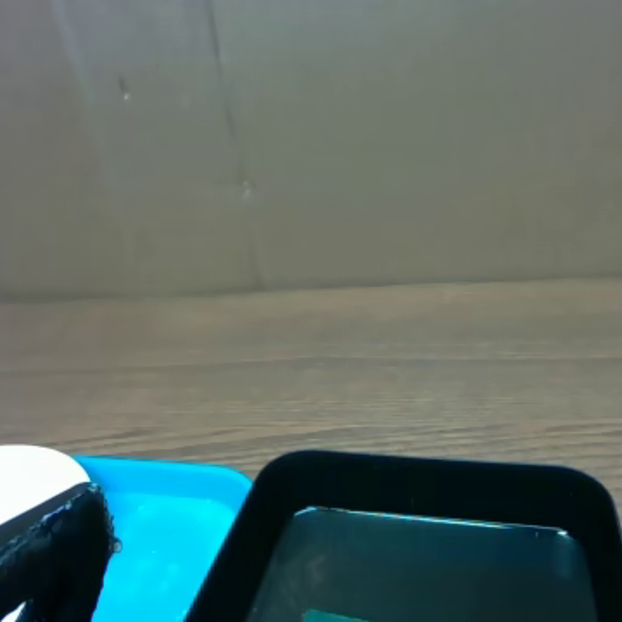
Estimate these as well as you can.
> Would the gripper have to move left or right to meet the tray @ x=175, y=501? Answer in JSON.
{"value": "left"}
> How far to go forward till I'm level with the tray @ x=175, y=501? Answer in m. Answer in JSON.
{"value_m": 0.197}
